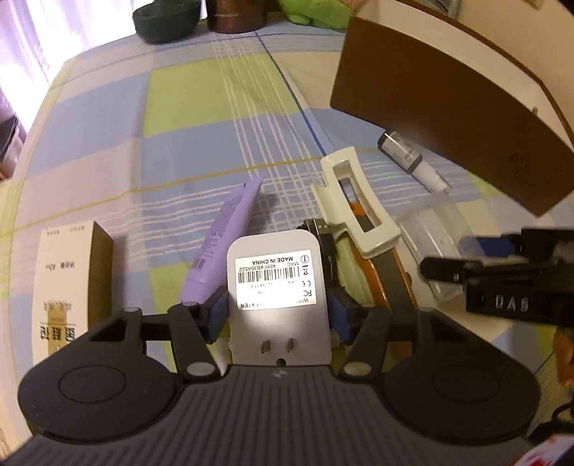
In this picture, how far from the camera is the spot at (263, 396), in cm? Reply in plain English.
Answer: I'd estimate 5.1 cm.
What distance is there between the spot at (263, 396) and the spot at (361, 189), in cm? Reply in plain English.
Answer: The distance is about 15.9 cm.
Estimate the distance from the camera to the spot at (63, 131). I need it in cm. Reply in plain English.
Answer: About 24.7 cm.
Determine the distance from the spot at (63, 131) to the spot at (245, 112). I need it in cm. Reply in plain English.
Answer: That's roughly 24.5 cm.
